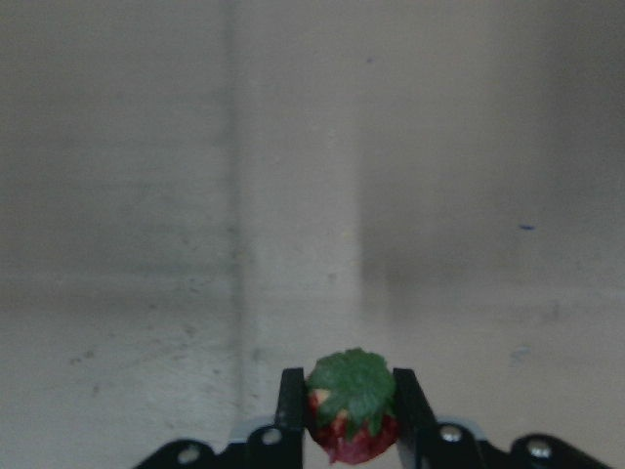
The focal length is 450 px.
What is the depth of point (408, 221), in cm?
20.7
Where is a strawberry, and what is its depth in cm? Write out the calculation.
Pixel: (350, 385)
Edges: (309, 408), (391, 404)
Size in pixels = sqrt((391 - 309)**2 + (408 - 404)**2) = 82 px
Physical size ~ 2.6 cm
Depth = focal length * physical size / size in pixels = 450 * 2.6 / 82 = 14.3 cm
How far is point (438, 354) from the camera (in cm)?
21.4
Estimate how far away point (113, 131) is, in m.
0.21
